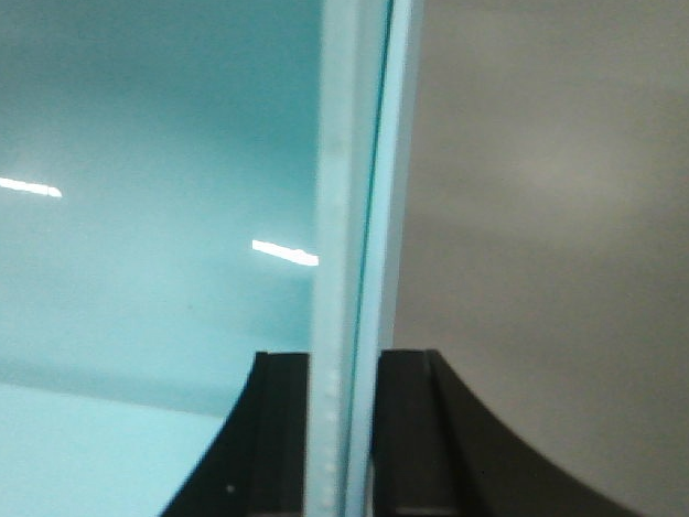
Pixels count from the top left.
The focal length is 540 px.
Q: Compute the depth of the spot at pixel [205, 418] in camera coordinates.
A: 23.3 centimetres
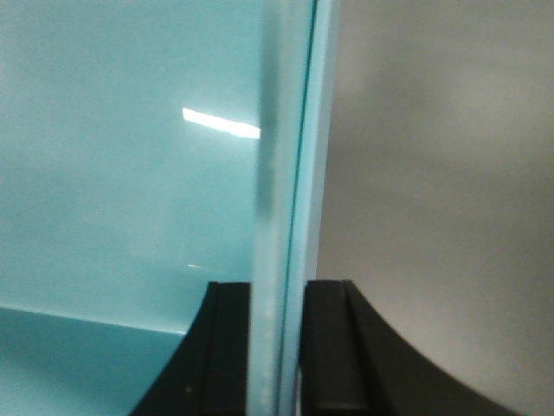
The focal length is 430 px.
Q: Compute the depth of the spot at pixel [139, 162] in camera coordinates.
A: 20.8 centimetres
